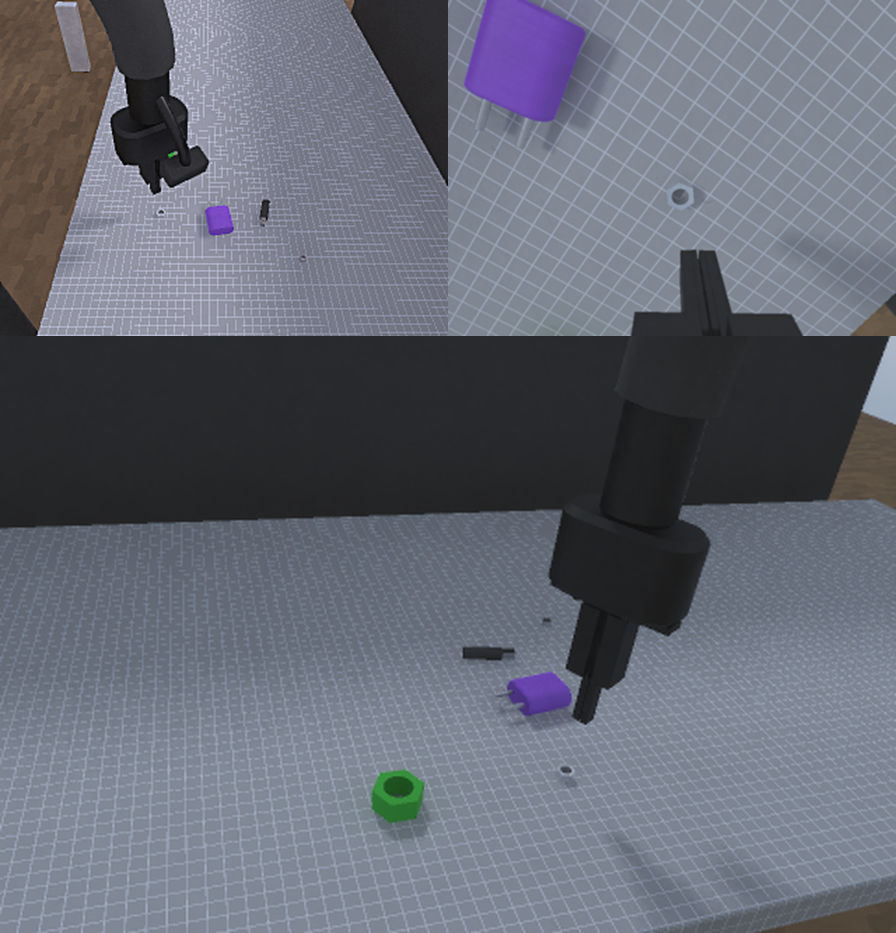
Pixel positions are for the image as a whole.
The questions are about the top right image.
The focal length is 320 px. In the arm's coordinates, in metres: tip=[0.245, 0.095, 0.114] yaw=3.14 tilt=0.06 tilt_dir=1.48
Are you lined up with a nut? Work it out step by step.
Nut: at (680, 202)
Spot straight below the gripper: (689, 201)
Error right in the image ≈ -0.004 m
Error up in the image ≈ -0.002 m
Image right, in the arm's axes = (cos(yaw), sin(yaw)) = (cos(3.14), sin(3.14)) = (-1.000, 0.002)
Image up, in the arm's axes = (-sin(yaw), cos(yaw)) = (-0.002, -1.000)
Move = error right × image right + error up × image up = -0.004 × (-1.000, 0.002) + (-0.002) × (-0.002, -1.000) = (0.004, 0.002) m
Goal = tip + move = (0.245, 0.095) + (0.004, 0.002) = (0.249, 0.097) m
Distance to move = √(0.004² + 0.002²) = 0.004 m
Lined up (within 0.02 m)? 0.004 < 0.02, so yes
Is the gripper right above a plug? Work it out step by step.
Plug: at (521, 62)
Spot straight below the gripper: (689, 201)
Error right in the image ≈ -0.068 m
Error up in the image ≈ 0.063 m
Image right, in the arm's axes = (cos(yaw), sin(yaw)) = (cos(3.14), sin(3.14)) = (-1.000, 0.002)
Image up, in the arm's axes = (-sin(yaw), cos(yaw)) = (-0.002, -1.000)
Move = error right × image right + error up × image up = -0.068 × (-1.000, 0.002) + 0.063 × (-0.002, -1.000) = (0.068, -0.063) m
Goal = tip + move = (0.245, 0.095) + (0.068, -0.063) = (0.313, 0.032) m
Distance to move = √(0.068² + (-0.063)²) = 0.093 m
Lined up (within 0.02 m)? 0.093 ≥ 0.02, so no
